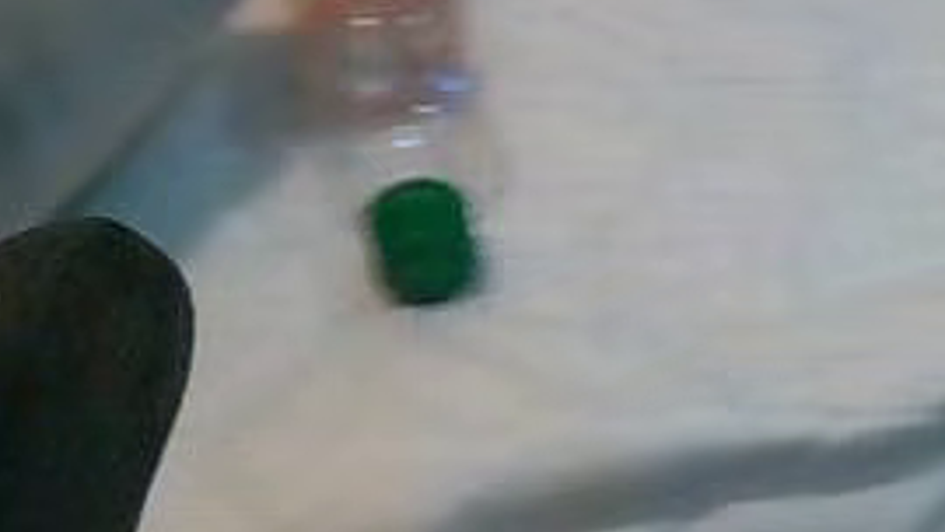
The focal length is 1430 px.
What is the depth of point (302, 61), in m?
0.455
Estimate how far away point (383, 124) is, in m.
0.449
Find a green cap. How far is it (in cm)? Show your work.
Pixel: (421, 222)
Opposite edges: (410, 179), (436, 302)
Apparent span = √((436 - 410)² + (302 - 179)²) = 126 px
True span ≈ 3.4 cm
Depth = focal length · true span / apparent span = 1430 · 3.4 / 126 = 38.6 cm
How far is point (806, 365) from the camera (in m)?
0.359
